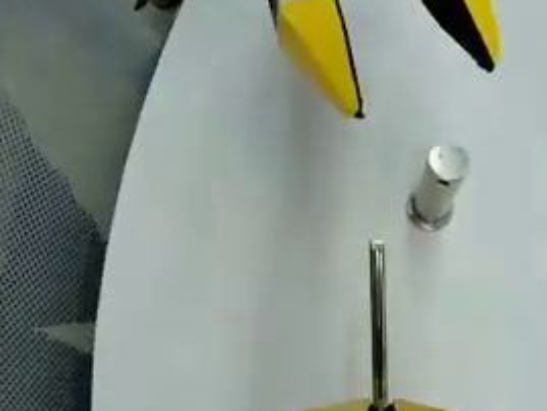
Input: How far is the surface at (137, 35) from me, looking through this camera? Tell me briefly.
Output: 318 mm.
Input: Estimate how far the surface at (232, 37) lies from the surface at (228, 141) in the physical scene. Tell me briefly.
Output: ~93 mm
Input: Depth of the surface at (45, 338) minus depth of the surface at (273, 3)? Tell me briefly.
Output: The gap is 106 mm.
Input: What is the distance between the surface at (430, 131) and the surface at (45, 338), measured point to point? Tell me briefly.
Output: Close to 289 mm.
